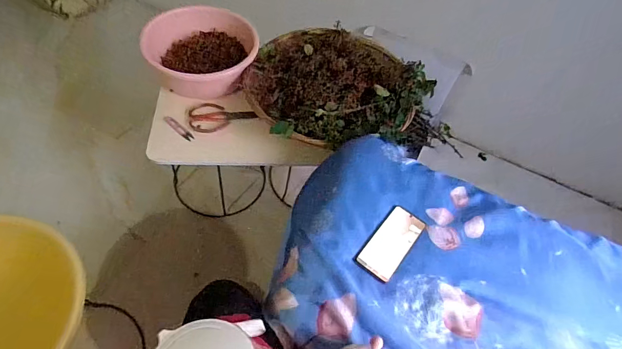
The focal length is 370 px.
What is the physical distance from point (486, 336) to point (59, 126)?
1.754 m

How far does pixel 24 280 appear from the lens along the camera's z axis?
2.493 ft

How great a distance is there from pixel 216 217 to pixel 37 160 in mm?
893

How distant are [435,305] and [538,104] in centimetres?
131.9

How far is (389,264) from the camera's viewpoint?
708mm

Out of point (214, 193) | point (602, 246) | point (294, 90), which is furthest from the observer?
point (214, 193)

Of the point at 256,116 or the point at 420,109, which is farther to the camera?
the point at 420,109

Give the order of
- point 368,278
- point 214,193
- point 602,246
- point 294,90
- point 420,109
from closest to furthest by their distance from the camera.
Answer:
point 368,278, point 602,246, point 294,90, point 214,193, point 420,109

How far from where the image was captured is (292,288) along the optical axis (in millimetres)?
682

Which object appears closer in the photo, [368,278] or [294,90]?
[368,278]

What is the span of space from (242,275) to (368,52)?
826mm

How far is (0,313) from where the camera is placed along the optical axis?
73.6cm

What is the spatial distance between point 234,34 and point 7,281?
83.7 centimetres

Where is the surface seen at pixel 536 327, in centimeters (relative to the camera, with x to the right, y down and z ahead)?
(40.0, 27.2, 65.7)

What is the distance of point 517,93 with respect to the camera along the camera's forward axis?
1672 millimetres

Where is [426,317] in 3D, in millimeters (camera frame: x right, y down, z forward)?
(206, 255, 662)

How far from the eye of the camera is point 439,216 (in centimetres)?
76.8

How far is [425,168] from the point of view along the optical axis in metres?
0.826

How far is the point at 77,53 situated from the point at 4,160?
1.865ft

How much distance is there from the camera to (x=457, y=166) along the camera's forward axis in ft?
5.656

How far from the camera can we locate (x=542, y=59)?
5.179ft

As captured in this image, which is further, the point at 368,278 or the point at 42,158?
the point at 42,158

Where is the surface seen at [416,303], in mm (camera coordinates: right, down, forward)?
(192, 235, 673)
